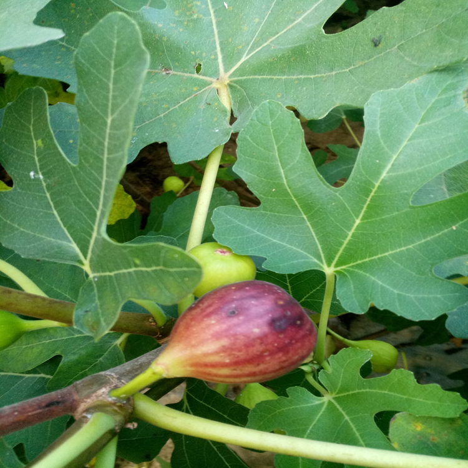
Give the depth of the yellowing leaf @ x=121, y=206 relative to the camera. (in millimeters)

425 mm

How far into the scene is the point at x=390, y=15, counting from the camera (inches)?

11.5 in

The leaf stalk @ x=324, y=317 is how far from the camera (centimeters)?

27.8 cm

